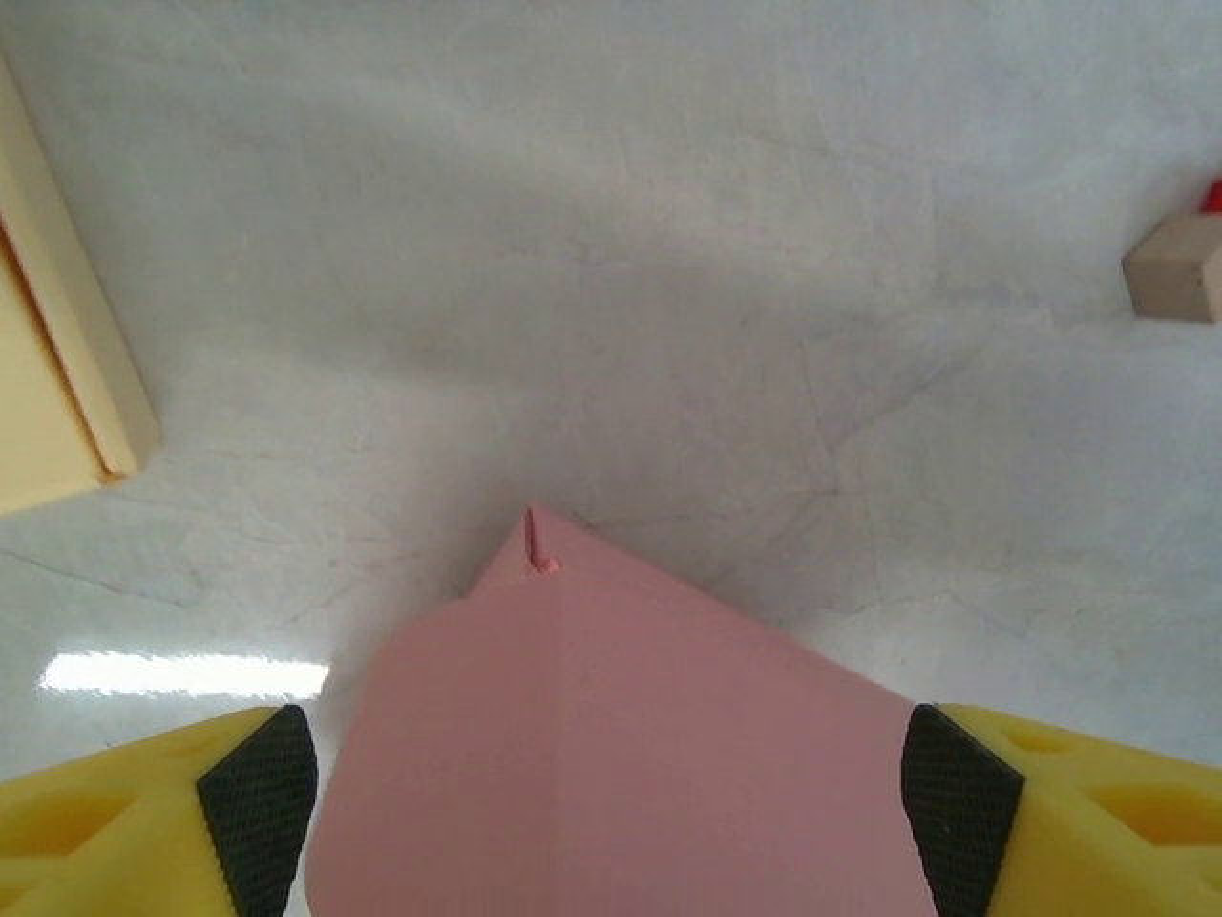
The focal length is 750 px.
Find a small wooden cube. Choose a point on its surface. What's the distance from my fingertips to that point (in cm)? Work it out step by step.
Where the fingertips would meet: pixel (606, 744), depth ≈ 9.3 cm
Small wooden cube: pixel (1173, 268), depth ≈ 28.3 cm
Ahead = object depth − fingertip depth = 28.3 − 9.3 = 19.0 cm
Right of the fingertips ≈ 21.8 cm
Down from the fingertips ≈ -10.9 cm
Straight-line distance = √(ahead² + right² + down²) = √(19.0² + 21.8² + (-10.9)²) = 30.9 cm
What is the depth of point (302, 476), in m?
0.198
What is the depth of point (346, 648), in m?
0.215
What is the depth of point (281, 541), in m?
0.200
